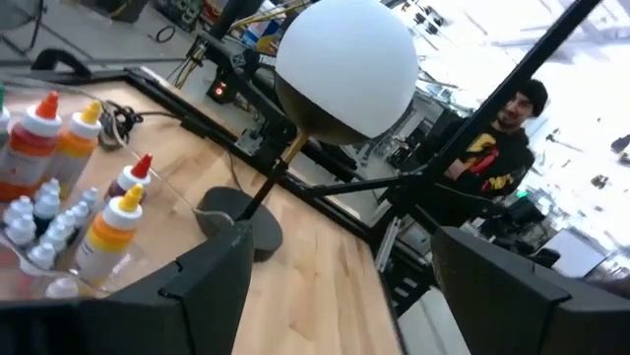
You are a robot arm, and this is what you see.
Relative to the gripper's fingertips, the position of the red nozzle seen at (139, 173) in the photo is higher.
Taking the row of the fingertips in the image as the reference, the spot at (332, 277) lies below it.
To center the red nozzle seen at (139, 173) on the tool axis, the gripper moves 189 millimetres left and 46 millimetres down.
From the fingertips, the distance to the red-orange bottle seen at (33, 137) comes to 349 millimetres.
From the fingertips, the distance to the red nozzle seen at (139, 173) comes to 281 millimetres.
